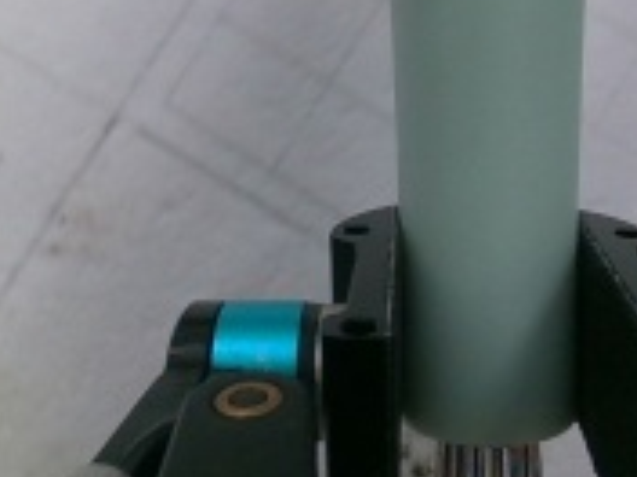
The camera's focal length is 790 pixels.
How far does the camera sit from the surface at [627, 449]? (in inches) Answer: Around 3.0 in.
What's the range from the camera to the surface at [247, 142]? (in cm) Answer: Around 14.6 cm.
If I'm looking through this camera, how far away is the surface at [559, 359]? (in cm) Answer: Around 9.1 cm.
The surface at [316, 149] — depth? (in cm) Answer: Around 14.5 cm.
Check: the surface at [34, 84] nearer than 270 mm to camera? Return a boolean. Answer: True
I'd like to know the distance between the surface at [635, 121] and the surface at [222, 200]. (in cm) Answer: Around 7.8 cm.
